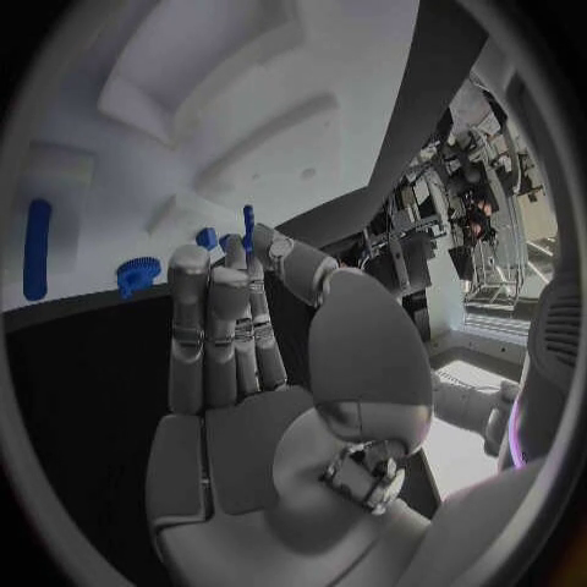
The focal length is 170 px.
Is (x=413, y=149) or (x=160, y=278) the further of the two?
(x=160, y=278)

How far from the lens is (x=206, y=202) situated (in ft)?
0.425

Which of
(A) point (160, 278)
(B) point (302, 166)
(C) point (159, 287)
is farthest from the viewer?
(C) point (159, 287)

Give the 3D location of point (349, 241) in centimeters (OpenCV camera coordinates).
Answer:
(52.9, -35.8, 136.5)

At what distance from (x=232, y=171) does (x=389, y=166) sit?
20.4 cm

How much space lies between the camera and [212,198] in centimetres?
12.8

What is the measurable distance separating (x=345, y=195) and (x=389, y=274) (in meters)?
1.124

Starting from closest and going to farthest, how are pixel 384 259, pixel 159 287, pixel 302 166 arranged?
pixel 302 166
pixel 159 287
pixel 384 259

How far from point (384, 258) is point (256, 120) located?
1.302 m

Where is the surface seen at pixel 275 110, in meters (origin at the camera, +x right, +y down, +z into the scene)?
(-0.008, -0.086, 0.074)

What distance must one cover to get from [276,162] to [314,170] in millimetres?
47

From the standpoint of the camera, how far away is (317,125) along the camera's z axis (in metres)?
0.093

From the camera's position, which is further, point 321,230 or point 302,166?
point 321,230

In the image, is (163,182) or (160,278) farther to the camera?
(160,278)

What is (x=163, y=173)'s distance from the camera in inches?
3.15

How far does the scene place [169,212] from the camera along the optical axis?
4.63 inches

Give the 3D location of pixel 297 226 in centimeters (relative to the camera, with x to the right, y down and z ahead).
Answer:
(1.7, -10.4, 31.7)

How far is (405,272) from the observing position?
1.043 meters

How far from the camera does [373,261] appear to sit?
3.808 ft

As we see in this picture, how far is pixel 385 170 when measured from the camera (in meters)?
0.184

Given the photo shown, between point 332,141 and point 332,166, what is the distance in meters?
0.037

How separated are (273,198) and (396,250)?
121.5 centimetres

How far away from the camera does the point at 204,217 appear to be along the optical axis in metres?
0.149
